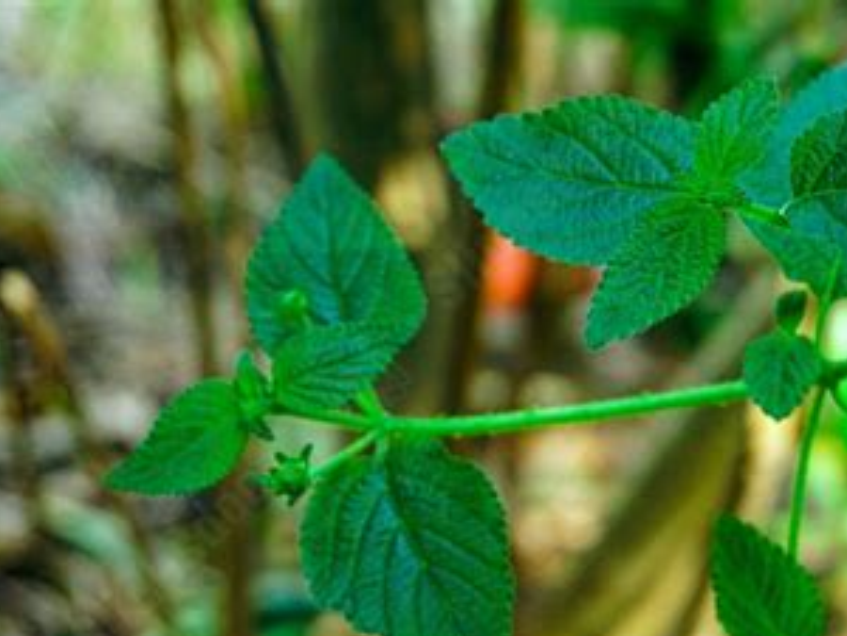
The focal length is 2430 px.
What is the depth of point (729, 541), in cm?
45.1
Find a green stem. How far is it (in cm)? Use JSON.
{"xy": [571, 411], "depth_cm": 42.3}
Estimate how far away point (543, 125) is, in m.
0.421
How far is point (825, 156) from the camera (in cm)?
39.8
